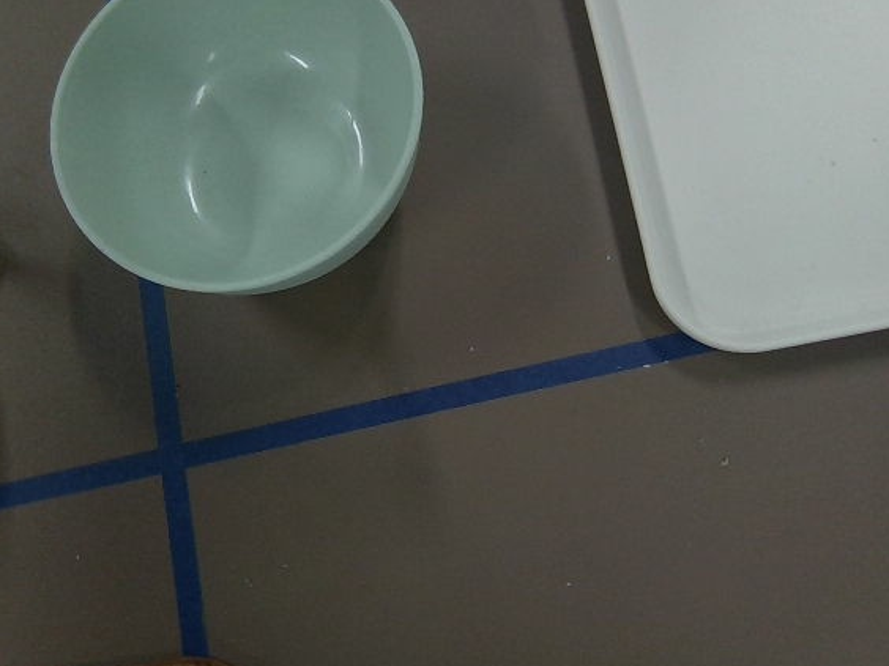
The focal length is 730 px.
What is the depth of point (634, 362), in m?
0.282
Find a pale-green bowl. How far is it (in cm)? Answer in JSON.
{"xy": [238, 112], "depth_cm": 30.6}
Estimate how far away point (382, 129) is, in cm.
28.6
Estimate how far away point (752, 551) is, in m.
0.265
